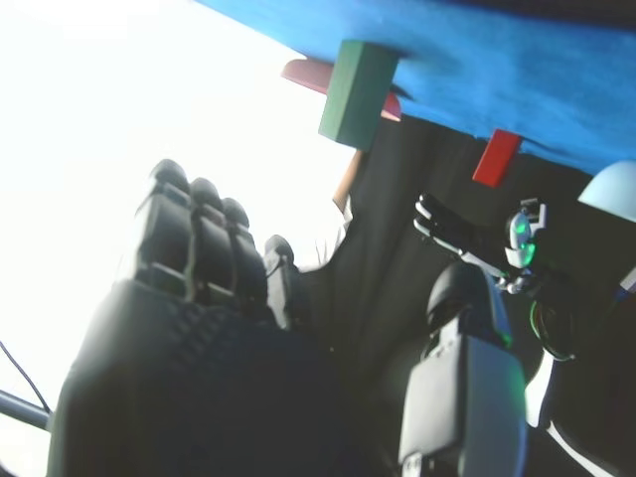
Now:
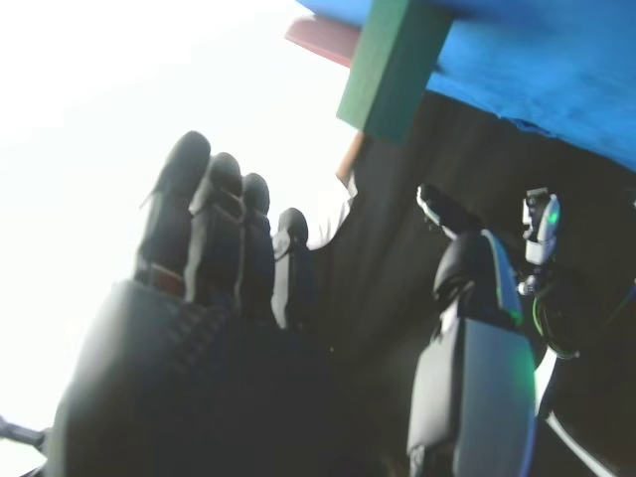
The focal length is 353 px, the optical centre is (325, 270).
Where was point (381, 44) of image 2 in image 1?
[346, 76]
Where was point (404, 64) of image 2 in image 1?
[364, 90]
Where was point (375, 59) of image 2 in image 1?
[343, 87]
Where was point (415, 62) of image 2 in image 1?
[373, 88]
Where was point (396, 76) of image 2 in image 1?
[358, 99]
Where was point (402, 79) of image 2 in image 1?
[364, 101]
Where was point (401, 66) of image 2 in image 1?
[362, 91]
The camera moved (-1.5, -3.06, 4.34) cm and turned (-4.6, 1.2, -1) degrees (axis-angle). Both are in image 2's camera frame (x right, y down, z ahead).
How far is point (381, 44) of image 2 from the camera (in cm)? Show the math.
Match in image 1: (346, 76)
Lens distortion: too large to triangulate
Estimated depth ≈ 15.8 cm
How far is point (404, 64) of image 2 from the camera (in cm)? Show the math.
Match in image 1: (364, 90)
Lens distortion: too large to triangulate
Estimated depth ≈ 15.7 cm
